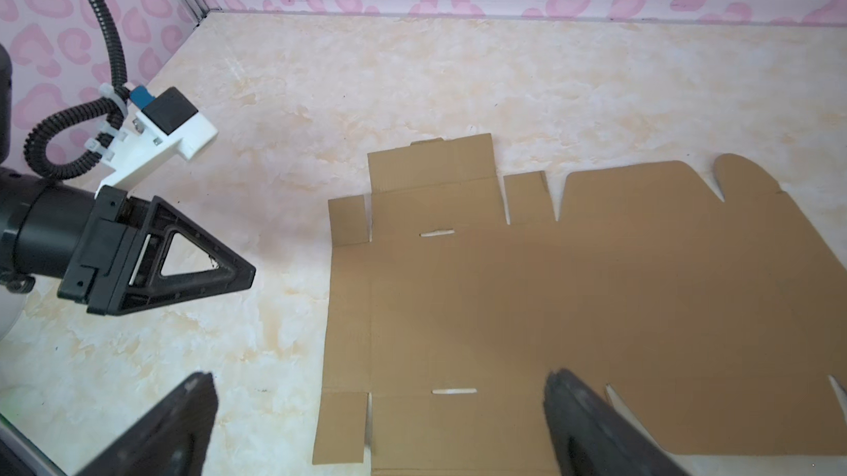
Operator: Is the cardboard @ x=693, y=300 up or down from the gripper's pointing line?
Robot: down
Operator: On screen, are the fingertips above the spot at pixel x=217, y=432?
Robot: yes
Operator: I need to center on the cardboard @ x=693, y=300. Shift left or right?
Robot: right
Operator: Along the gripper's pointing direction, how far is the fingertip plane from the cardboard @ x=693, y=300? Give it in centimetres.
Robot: 16.5 centimetres
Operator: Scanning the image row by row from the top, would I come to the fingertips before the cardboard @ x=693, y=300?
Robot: no
